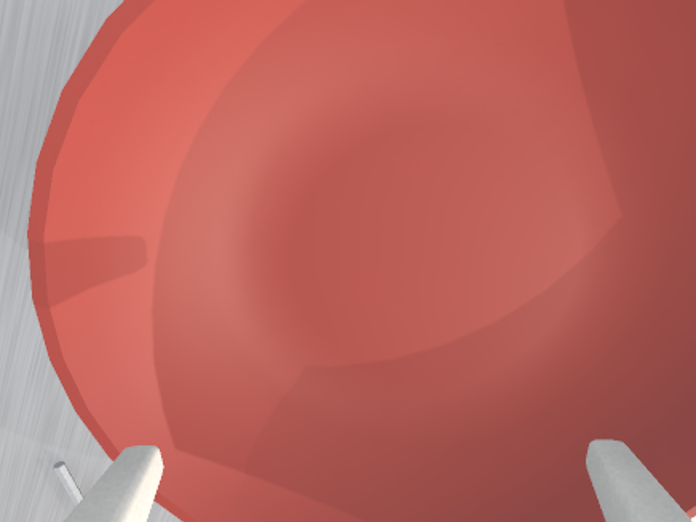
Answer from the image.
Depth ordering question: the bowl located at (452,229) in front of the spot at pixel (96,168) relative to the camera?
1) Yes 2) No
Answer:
2
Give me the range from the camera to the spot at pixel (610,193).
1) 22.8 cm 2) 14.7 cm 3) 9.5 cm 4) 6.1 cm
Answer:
2
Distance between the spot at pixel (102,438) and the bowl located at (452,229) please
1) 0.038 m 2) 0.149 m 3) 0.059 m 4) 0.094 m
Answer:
4
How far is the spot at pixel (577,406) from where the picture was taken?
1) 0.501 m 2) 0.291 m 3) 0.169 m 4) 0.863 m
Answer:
3
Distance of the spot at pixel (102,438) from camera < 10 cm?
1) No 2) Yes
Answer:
1
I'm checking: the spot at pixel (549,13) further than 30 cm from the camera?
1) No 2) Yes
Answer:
1
